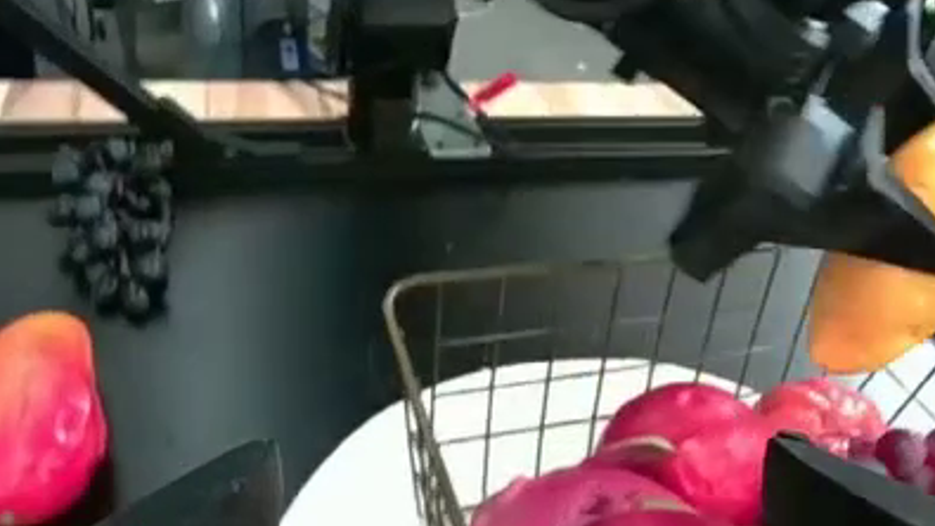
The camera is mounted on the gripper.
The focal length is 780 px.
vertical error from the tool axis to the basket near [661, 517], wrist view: 6.2 centimeters down.
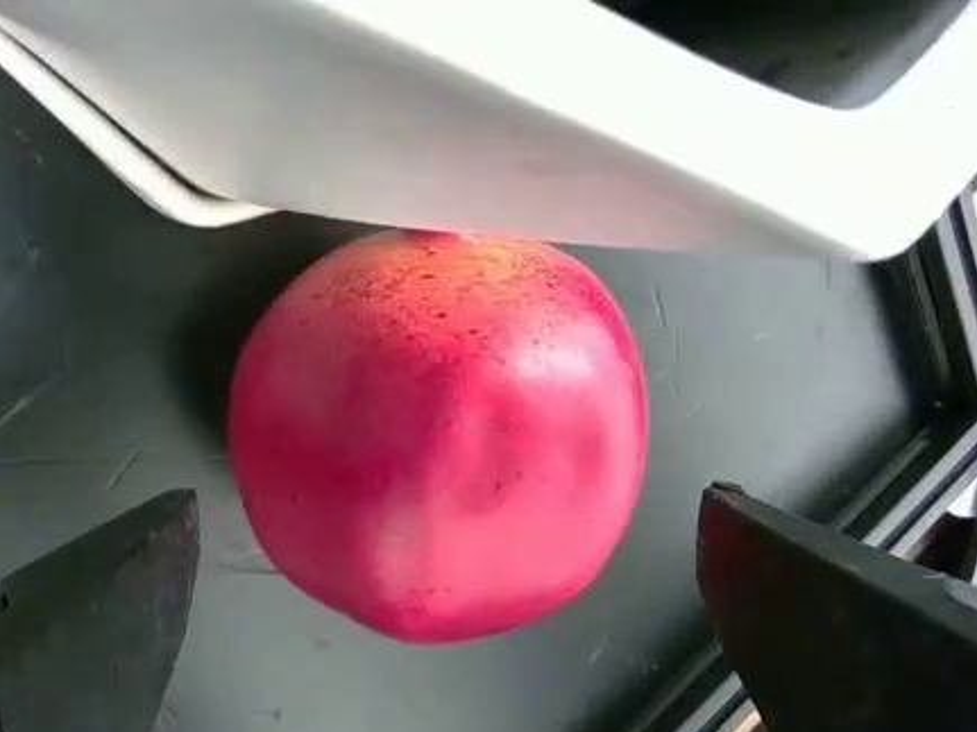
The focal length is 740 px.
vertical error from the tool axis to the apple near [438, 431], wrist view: 1.5 centimeters up.
